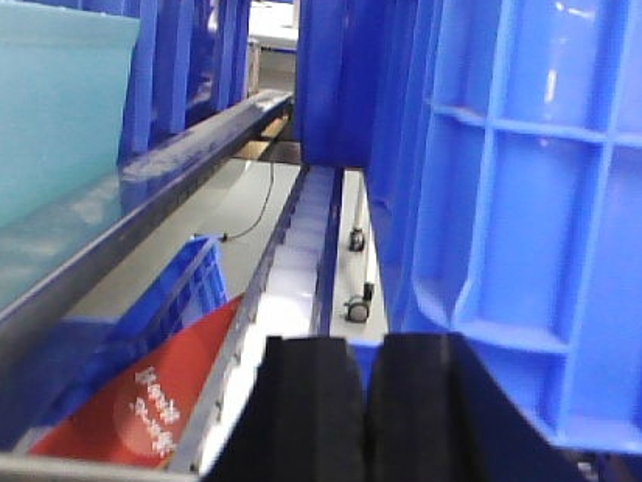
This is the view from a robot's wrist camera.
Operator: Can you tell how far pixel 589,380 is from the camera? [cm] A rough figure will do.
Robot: 22 cm
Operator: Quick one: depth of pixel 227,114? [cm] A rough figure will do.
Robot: 74 cm
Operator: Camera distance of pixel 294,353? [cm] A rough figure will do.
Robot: 10 cm
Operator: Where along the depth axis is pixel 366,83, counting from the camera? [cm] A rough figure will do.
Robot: 63 cm
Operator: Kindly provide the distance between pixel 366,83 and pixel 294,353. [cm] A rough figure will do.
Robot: 55 cm
